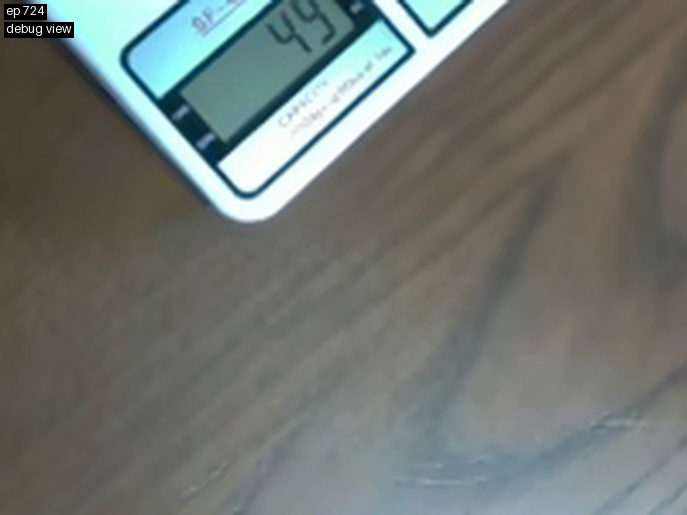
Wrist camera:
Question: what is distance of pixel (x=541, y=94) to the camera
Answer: The camera is 34.8 cm from pixel (x=541, y=94).

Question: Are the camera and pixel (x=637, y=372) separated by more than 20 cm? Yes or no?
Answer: Yes.

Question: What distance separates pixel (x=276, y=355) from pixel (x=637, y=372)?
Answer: The distance is about 10.9 cm.

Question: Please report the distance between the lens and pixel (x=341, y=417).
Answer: Around 32.9 cm.

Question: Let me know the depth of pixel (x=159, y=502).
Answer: 31.8 cm from the camera.

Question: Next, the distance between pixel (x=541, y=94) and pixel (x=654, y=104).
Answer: Around 3.7 cm.

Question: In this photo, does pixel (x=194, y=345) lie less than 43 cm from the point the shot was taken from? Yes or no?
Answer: Yes.

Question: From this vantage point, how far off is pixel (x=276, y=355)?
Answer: Looks like 32.7 cm.

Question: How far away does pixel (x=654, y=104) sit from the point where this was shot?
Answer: About 35.4 cm.

